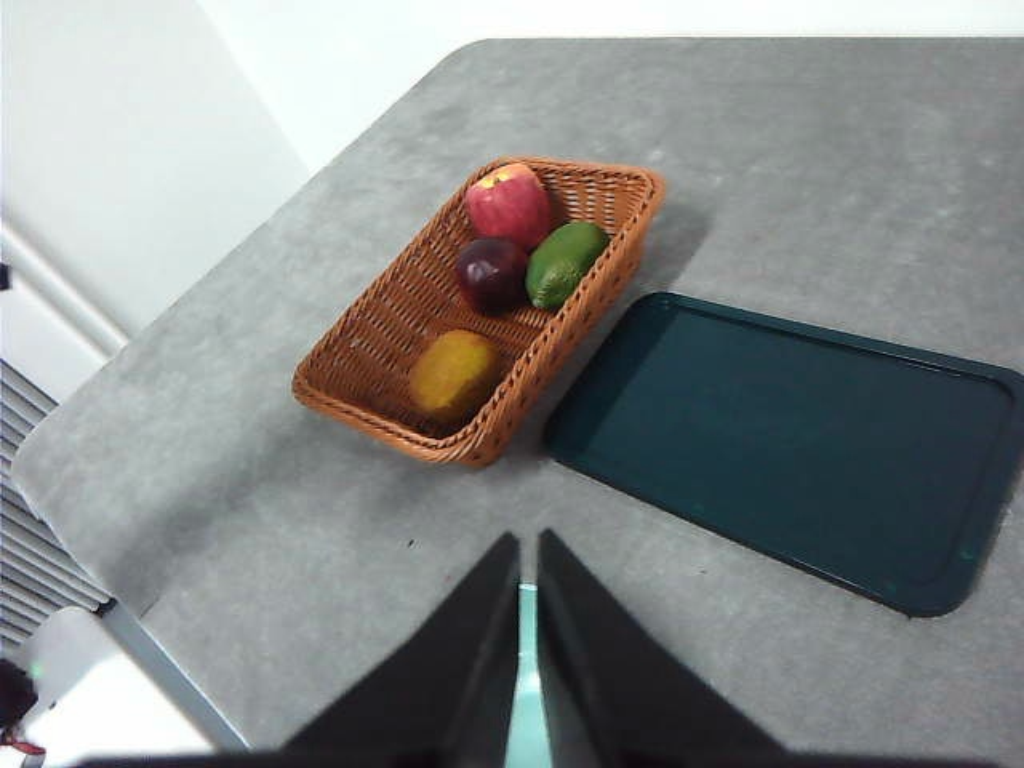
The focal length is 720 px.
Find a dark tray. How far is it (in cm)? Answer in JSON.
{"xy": [800, 448], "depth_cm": 43.3}
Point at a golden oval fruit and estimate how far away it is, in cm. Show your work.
Position in the image: (452, 373)
Edges: (426, 415), (481, 336)
Size in pixels = √((481 - 426)² + (415 - 336)²) = 96 px
Physical size ≈ 6.8 cm
Depth = focal length × physical size / size in pixels = 720 × 6.8 / 96 = 51.0 cm
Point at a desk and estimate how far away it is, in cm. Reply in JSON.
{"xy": [832, 144], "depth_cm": 60.1}
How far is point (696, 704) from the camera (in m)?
0.073
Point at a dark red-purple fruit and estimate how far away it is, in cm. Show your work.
Position in the image: (492, 272)
Edges: (490, 239), (490, 316)
Size in pixels = 316 - 239 = 77 px
Physical size ≈ 6.0 cm
Depth = focal length × physical size / size in pixels = 720 × 6.0 / 77 = 56.1 cm
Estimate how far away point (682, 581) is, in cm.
41.0
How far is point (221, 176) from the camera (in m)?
1.459
